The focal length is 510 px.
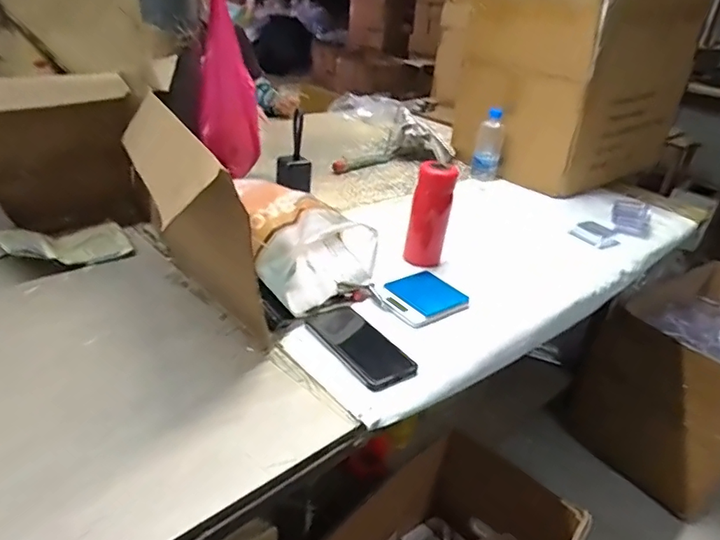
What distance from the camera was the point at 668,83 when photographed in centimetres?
134.3

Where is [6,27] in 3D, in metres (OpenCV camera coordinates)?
(-1.396, -0.955, 2.003)

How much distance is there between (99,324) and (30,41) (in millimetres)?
2150

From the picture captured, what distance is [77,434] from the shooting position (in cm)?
52.5

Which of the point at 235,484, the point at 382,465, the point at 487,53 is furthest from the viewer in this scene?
the point at 487,53

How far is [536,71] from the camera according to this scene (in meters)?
1.27

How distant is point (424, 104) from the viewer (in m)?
2.08

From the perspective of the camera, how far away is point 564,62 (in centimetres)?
118.9

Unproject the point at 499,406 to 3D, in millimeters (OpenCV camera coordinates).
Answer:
(392, 384, 1427)

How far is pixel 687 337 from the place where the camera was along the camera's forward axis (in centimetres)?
143.9

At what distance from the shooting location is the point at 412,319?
76.0 centimetres

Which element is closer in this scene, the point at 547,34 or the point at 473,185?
the point at 547,34

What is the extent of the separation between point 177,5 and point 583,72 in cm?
87.7

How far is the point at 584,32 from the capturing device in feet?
3.69

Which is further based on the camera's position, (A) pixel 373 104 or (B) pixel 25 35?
(B) pixel 25 35

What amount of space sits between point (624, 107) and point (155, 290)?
1163 millimetres

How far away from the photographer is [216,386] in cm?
60.2

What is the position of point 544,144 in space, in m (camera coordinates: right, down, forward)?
(0.478, -0.326, 1.315)

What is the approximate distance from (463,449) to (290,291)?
3.003ft

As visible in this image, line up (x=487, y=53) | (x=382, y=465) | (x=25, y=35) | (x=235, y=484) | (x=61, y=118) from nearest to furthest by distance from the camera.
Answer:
(x=235, y=484)
(x=61, y=118)
(x=382, y=465)
(x=487, y=53)
(x=25, y=35)

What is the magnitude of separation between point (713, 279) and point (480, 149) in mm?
960

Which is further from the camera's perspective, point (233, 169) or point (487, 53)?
point (487, 53)

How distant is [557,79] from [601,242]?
42.8 cm
